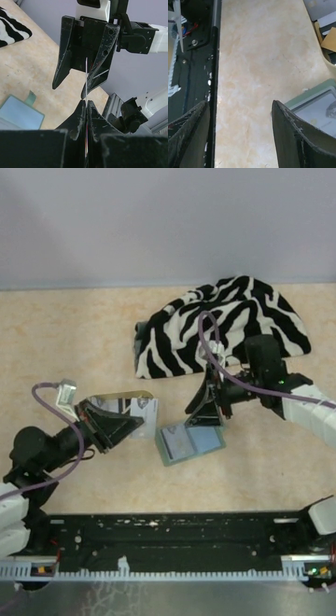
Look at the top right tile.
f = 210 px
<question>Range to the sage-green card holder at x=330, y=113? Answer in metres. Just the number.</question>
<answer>0.268</answer>
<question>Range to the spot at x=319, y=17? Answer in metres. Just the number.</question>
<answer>0.333</answer>
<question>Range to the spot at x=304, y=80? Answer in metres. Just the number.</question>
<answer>0.318</answer>
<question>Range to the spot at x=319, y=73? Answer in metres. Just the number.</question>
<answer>0.311</answer>
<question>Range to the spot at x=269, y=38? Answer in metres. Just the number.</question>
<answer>0.383</answer>
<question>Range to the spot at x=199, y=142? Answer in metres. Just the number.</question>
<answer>0.110</answer>
